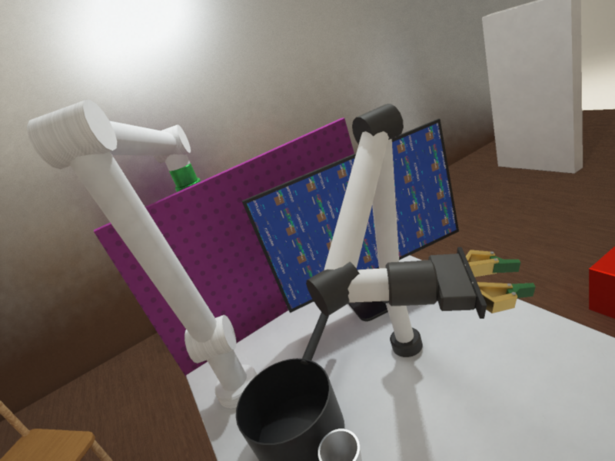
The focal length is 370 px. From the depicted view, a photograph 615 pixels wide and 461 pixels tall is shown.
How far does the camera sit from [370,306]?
107.3 centimetres

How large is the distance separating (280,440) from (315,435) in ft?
0.49

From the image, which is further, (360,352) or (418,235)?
(418,235)

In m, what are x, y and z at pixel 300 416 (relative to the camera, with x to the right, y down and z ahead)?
(-0.014, 0.412, 0.829)

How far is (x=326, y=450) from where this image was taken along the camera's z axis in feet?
2.23

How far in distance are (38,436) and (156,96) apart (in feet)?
6.63

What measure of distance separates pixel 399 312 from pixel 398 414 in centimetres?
20.8

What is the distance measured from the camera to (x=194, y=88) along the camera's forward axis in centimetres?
263.4

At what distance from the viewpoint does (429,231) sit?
1098mm

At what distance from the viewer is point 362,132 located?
59.7 cm

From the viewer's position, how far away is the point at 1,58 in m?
2.12

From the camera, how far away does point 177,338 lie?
1117 millimetres

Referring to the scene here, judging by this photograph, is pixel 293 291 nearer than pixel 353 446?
No

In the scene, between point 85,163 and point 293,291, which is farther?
point 293,291

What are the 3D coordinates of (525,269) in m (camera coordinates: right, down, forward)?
(1.298, 0.231, 2.232)

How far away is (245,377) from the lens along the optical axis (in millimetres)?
940

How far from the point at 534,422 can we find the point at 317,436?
1.274ft
